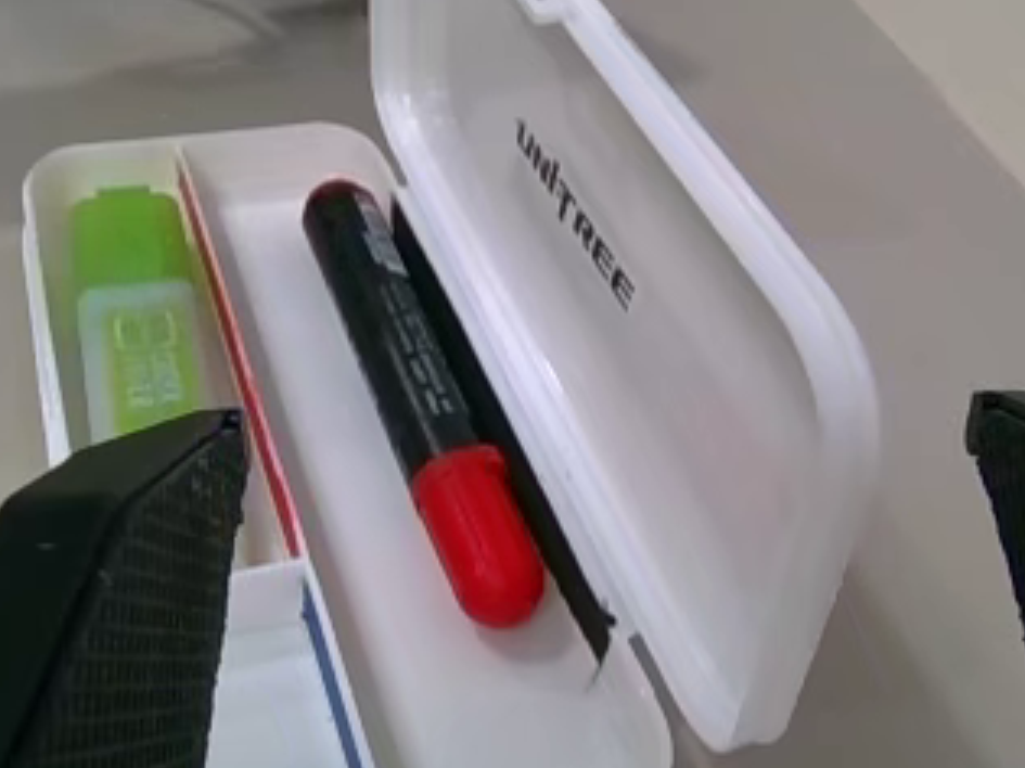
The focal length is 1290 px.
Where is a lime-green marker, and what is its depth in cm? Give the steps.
Location: (135, 261)
Opposite edges: (78, 317), (195, 308)
Size in the image = √((195 - 78)² + (317 - 308)²) = 117 px
Actual size ≈ 2.4 cm
Distance = focal length × actual size / size in the image = 1290 × 2.4 / 117 = 26.5 cm
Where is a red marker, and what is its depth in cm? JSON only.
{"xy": [476, 525], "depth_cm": 23.4}
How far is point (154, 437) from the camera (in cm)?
9.3
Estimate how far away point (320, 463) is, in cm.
26.9
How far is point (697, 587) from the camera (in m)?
0.20
